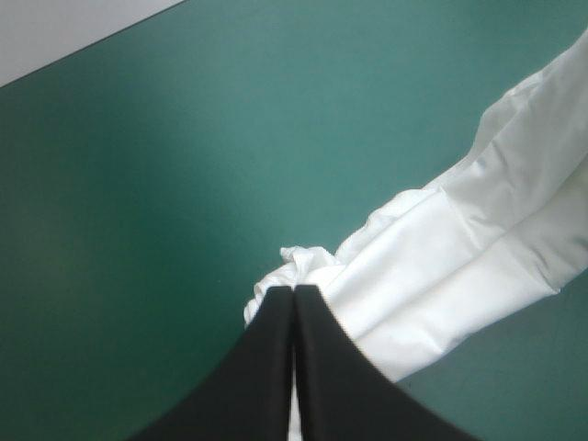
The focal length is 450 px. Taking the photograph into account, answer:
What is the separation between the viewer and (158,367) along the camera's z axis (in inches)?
15.37

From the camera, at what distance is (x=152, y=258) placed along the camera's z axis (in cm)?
42.2

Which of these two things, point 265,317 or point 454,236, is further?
point 454,236

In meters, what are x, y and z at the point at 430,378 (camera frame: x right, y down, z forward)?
(0.113, 0.146, 0.369)

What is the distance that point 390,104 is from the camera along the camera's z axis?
453 mm

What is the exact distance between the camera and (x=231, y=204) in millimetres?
433

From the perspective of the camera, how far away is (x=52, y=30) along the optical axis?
517 mm

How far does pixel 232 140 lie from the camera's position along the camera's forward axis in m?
0.455

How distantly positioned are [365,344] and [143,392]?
0.190 m

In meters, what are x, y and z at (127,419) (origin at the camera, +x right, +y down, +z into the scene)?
(-0.135, 0.183, 0.379)

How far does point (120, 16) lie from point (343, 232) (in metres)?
0.351

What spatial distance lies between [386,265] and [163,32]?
0.349 m

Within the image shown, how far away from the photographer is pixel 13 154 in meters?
0.471

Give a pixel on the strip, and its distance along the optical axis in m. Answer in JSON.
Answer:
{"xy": [451, 256], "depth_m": 0.374}

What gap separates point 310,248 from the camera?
1.348 ft

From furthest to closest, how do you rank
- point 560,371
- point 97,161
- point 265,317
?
point 97,161, point 560,371, point 265,317

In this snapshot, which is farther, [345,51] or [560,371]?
[345,51]

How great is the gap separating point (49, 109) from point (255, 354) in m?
0.489
